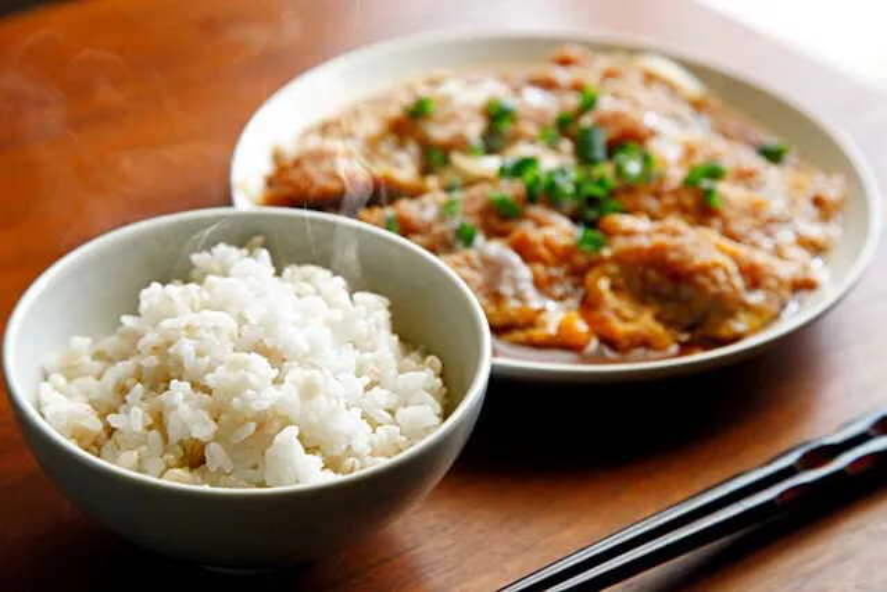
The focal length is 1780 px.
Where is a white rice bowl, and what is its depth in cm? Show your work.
Position in the image: (247, 378)
Opposite edges: (42, 387), (439, 373)
Apparent size = sqrt((439 - 42)^2 + (387 - 373)^2) = 397 px
Actual size: about 9.8 cm
Distance = focal length * actual size / apparent size = 1780 * 9.8 / 397 = 43.9 cm
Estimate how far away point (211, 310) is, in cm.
45.4
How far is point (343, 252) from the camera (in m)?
0.490
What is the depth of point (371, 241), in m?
0.486
